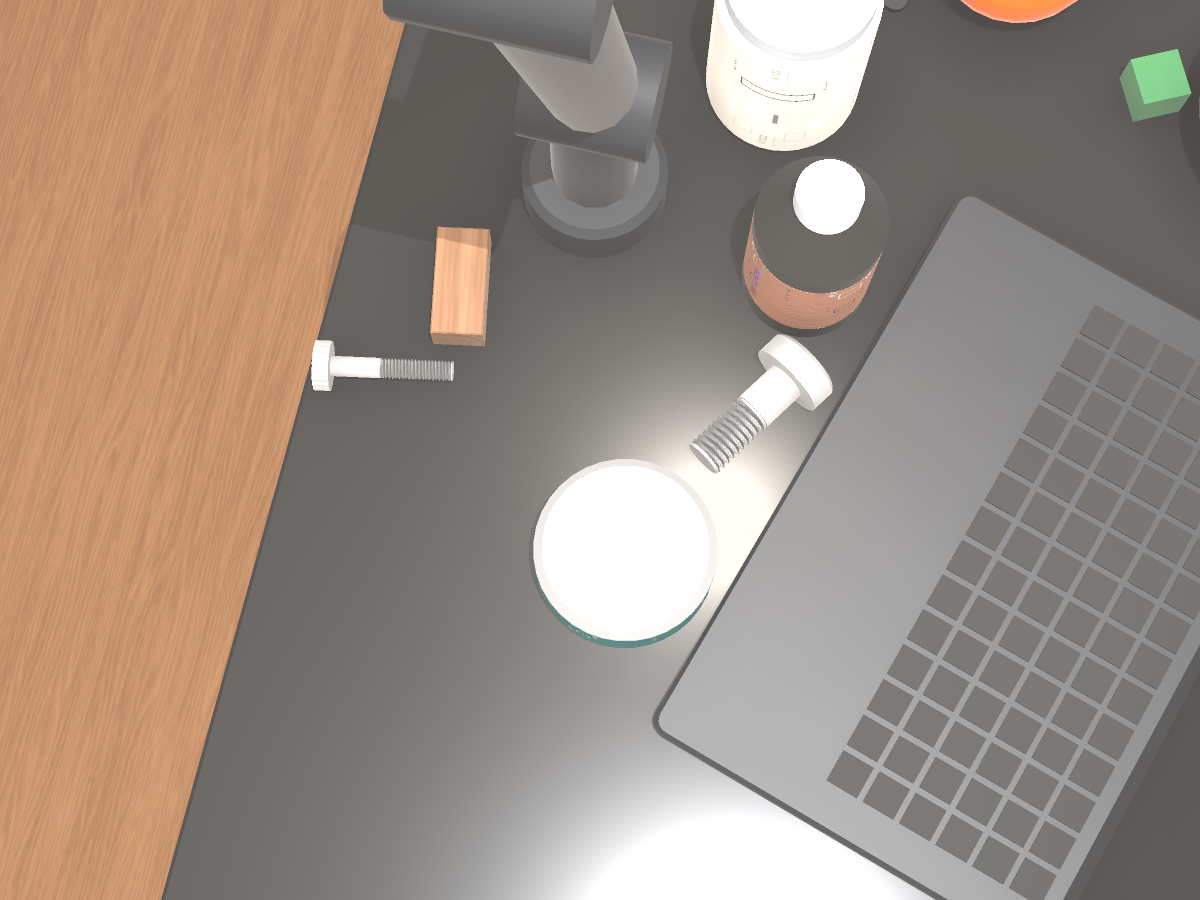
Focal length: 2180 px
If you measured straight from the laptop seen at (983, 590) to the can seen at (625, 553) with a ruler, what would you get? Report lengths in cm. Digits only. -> 17.0
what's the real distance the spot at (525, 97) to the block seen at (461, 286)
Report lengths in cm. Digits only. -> 14.3
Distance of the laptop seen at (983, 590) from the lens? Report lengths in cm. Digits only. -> 101.7
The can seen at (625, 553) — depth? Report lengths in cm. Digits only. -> 99.8
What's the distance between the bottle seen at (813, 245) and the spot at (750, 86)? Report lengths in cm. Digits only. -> 9.5
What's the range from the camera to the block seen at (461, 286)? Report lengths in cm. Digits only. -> 103.9
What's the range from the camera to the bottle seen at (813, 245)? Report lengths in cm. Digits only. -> 95.6
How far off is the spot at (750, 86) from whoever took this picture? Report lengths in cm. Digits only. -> 100.4
